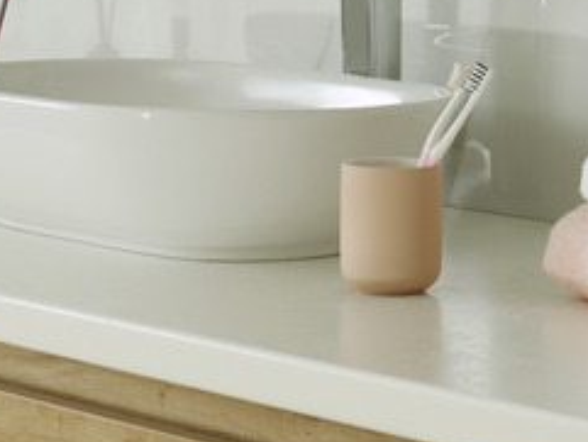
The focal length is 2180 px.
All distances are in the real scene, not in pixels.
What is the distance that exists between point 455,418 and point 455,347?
12cm

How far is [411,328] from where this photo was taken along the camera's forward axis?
1.28 m

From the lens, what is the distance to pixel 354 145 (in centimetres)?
144

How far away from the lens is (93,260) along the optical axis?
1.48 meters

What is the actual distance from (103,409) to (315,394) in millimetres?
204

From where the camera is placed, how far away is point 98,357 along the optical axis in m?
1.30

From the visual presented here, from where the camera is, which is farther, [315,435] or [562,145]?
[562,145]

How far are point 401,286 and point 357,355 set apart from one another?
6.7 inches

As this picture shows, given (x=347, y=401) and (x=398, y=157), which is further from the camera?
(x=398, y=157)

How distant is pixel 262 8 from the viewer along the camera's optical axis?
1.90 meters

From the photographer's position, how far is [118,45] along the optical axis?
6.63ft

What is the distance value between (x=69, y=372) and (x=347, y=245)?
0.62ft

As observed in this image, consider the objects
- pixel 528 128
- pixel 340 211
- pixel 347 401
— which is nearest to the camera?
pixel 347 401

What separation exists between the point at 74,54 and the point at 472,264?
2.22ft

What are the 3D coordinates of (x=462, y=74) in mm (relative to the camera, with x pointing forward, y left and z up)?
(1486, -115, 100)

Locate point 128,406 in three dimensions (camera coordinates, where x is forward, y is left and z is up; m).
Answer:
(1.32, 0.10, -0.11)

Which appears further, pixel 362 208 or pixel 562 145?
pixel 562 145

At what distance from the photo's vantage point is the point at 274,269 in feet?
4.79

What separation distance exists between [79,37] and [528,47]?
1.74ft

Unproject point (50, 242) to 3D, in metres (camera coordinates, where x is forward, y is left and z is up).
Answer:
(1.55, 0.17, -0.02)

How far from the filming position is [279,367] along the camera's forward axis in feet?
3.91

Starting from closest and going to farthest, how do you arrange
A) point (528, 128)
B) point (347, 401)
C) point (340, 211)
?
point (347, 401) < point (340, 211) < point (528, 128)

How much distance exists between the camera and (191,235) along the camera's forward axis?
1.45 meters
